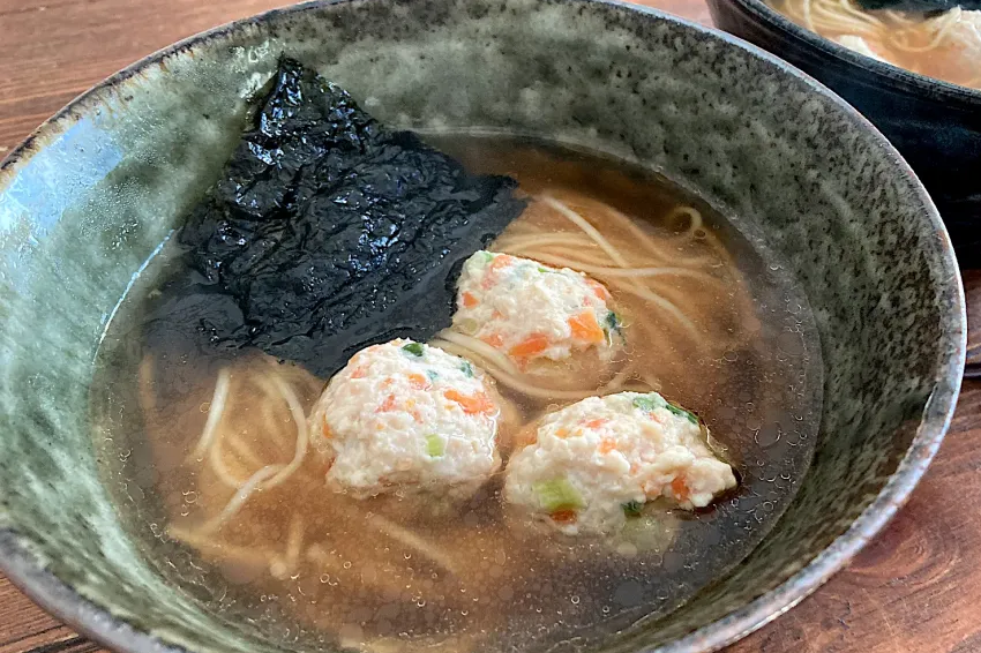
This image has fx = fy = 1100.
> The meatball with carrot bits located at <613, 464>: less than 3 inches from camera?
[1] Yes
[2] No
[2]
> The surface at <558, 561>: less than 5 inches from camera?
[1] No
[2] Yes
[1]
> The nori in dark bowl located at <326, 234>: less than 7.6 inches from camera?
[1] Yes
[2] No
[2]
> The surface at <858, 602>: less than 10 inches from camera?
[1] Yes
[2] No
[1]
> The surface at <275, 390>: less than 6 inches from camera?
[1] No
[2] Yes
[1]
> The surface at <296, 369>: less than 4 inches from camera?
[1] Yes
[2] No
[2]
